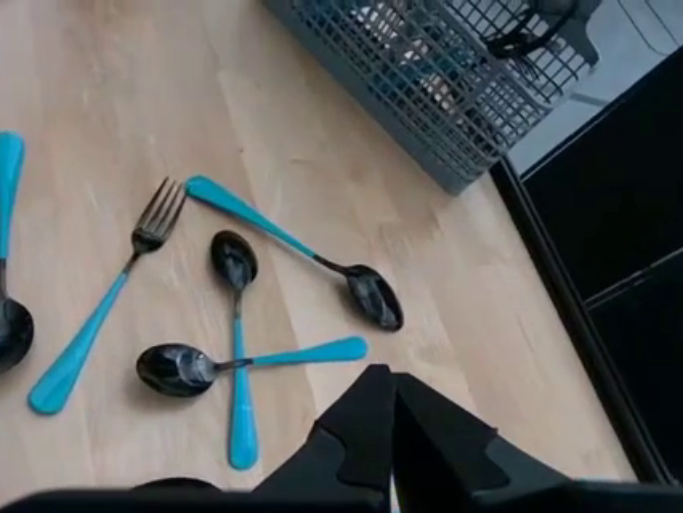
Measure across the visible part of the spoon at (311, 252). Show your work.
Physical span ≈ 19.3 cm
Opposite edges: (199, 175), (403, 317)
Span in pixels = sqrt((403 - 199)^2 + (317 - 175)^2) = 249 px
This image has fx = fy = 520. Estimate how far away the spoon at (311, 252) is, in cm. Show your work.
Distance = focal length * physical span / span in pixels = 520 * 19.3 / 249 = 40.3 cm
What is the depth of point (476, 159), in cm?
50.3
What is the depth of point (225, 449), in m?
0.312
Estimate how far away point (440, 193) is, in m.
0.530
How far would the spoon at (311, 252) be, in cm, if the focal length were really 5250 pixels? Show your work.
Distance = focal length * physical span / span in pixels = 5250 * 19.3 / 249 = 406.9 cm
